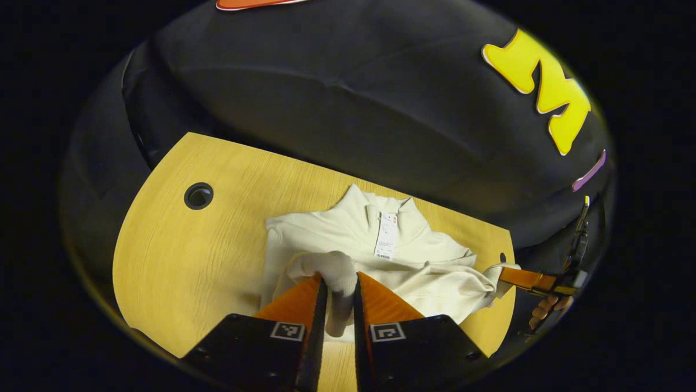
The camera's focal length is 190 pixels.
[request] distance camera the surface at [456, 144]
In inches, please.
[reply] 9.9 in or so.
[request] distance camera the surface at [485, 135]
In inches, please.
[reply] 8.9 in or so.
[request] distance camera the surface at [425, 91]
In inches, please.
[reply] 8.1 in or so.
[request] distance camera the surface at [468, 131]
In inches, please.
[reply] 9.0 in or so.
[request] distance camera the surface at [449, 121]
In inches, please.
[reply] 8.9 in or so.
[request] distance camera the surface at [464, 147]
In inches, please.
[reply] 9.9 in or so.
